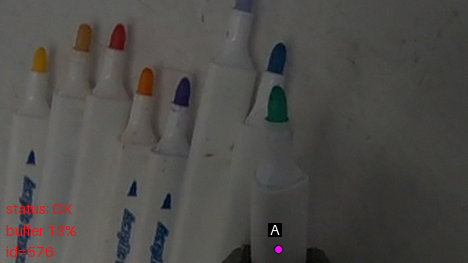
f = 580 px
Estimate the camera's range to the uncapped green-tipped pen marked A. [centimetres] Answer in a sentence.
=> The distance between the camera and the uncapped green-tipped pen marked A comes out to 13.5 cm.
